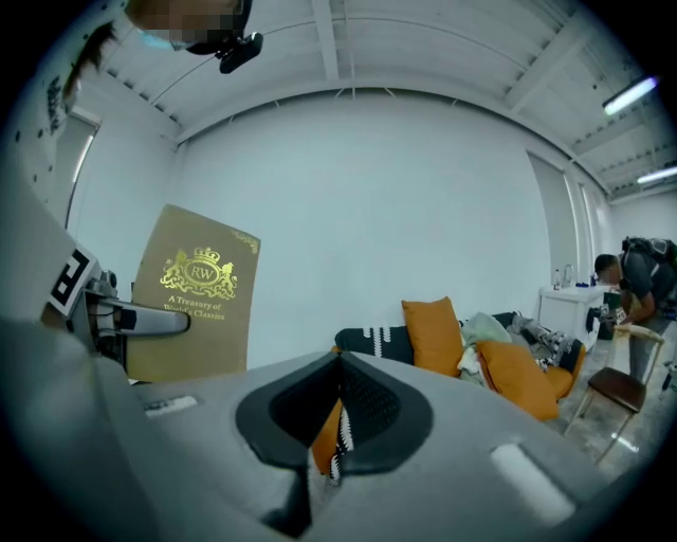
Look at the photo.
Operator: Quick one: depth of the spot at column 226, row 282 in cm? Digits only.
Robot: 21.4
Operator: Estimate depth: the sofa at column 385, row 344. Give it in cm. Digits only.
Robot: 94.8
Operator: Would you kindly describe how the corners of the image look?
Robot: The corners of the image are dark, with the round vignette typical of a fisheye lens.
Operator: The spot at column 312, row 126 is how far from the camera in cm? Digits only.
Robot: 110.2
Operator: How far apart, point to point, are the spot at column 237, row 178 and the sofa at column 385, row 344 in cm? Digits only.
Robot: 176.3
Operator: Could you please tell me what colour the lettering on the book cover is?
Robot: The lettering on the book cover is gold.
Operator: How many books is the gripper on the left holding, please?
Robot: The gripper on the left is holding one book.
